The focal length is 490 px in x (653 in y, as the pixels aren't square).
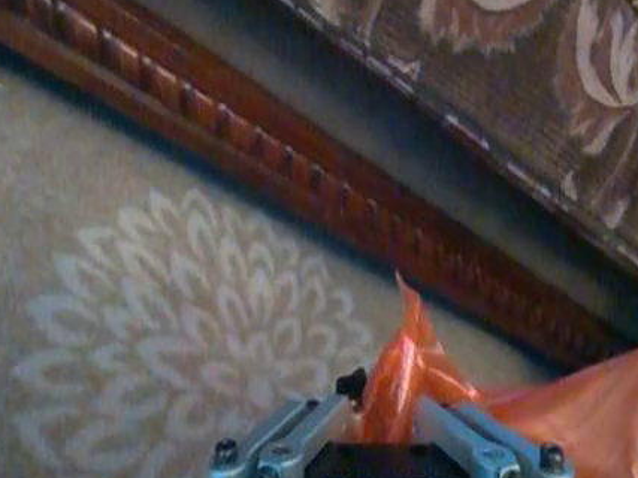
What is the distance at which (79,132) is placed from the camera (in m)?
0.559

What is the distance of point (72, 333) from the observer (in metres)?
0.439

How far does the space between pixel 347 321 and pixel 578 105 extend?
35.2 cm

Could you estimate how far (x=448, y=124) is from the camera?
0.485m

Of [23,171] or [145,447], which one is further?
[23,171]

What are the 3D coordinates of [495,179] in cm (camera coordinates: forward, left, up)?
(62.5, -23.2, 5.8)

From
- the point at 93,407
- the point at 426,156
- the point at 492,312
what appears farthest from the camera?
the point at 492,312

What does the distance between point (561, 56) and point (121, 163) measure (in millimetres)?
481

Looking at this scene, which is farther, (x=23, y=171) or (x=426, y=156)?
(x=426, y=156)

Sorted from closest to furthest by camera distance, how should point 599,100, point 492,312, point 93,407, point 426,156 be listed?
point 93,407
point 599,100
point 426,156
point 492,312

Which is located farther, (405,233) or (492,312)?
(492,312)

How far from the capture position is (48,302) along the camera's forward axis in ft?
1.449

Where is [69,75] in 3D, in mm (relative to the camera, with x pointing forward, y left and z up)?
(476, 238, 118)

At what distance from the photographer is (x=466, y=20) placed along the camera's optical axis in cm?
42.2

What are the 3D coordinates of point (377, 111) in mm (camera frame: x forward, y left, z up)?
(559, -68, 111)

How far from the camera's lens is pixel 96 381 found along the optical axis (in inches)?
16.97

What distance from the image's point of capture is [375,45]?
42.3cm

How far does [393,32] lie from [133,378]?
1.077 feet

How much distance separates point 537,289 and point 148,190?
0.574 m

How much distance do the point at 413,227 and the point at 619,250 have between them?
0.256 m

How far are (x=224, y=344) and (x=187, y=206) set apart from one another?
146 millimetres

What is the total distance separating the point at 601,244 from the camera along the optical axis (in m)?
0.587

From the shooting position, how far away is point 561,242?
2.303 ft
